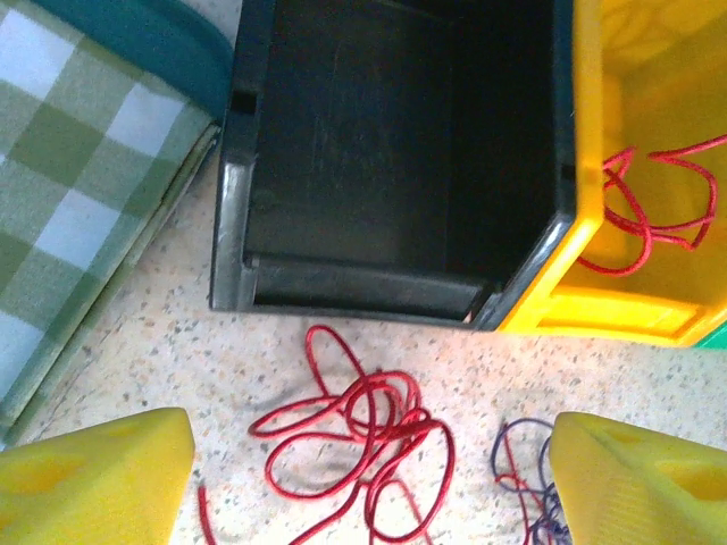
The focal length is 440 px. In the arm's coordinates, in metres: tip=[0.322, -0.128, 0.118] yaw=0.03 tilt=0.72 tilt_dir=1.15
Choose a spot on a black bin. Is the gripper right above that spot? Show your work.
Black bin: pixel (386, 149)
Spot straight below the gripper: (283, 387)
Gap right in the image: about 0.045 m
Gap up in the image: about 0.114 m
Image right, in the arm's axes = (cos(yaw), sin(yaw)) = (cos(0.03), sin(0.03)) = (1.000, 0.030)
Image up, in the arm's axes = (-sin(yaw), cos(yaw)) = (-0.030, 1.000)
Move = gap right * image right + gap up * image up = 0.045 * (1.000, 0.030) + 0.114 * (-0.030, 1.000) = (0.042, 0.115) m
New position = tip + move = (0.322, -0.128) + (0.042, 0.115) = (0.364, -0.013) m
Length of the move = sqrt(0.042^2 + 0.115^2) = 0.122 m
Lined up (within 0.02 m)? 0.122 >= 0.02, so no
